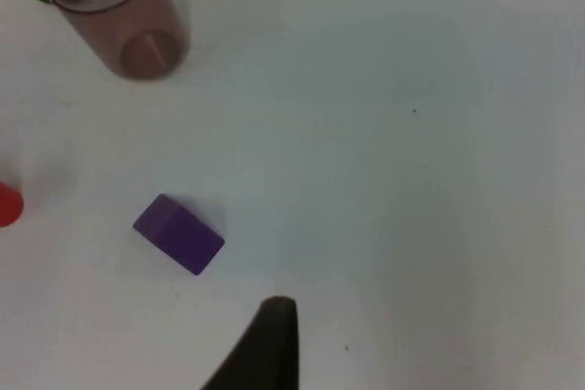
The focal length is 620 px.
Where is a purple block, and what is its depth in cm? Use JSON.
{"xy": [179, 234], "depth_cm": 38.4}
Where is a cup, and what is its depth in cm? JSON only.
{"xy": [117, 5], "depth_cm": 36.5}
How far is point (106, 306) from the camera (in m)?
0.398
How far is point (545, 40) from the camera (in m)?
0.451
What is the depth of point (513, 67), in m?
0.444
